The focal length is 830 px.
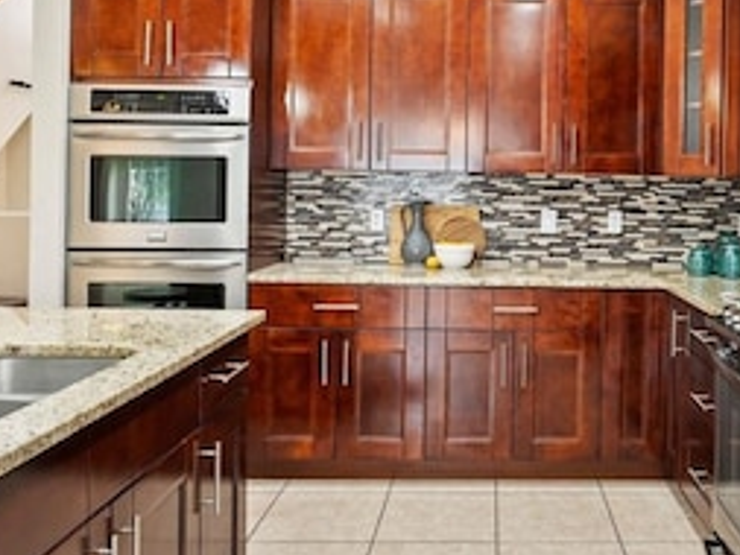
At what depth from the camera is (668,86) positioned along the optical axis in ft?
12.0

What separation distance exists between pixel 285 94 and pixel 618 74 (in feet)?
5.34

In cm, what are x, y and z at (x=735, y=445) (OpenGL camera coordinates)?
(108, -50, -235)

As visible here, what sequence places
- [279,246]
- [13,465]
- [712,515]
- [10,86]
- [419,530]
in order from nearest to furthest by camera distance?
[13,465] → [712,515] → [419,530] → [279,246] → [10,86]

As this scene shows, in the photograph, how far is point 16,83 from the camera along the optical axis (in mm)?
6396

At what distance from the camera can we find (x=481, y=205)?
431cm

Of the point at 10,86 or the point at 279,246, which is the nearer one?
the point at 279,246

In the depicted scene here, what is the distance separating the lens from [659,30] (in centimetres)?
379

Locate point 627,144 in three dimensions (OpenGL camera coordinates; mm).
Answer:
(1262, 648, -3877)

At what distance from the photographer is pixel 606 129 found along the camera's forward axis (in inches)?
153

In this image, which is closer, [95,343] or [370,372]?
[95,343]

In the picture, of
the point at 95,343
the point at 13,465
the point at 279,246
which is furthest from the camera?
the point at 279,246

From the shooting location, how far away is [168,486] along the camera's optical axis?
83.0 inches

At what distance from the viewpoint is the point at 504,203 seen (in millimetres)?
4298

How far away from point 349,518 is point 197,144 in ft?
5.64

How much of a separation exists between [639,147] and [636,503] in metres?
1.65

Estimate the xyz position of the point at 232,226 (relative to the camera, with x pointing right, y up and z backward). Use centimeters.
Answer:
(-57, 24, -384)

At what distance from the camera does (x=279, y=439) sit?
13.0ft

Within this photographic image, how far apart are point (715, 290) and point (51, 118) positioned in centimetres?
293

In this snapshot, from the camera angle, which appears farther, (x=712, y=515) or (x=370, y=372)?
(x=370, y=372)

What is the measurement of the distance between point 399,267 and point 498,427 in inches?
36.4

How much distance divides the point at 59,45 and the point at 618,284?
2675 mm

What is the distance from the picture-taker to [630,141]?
3877 mm
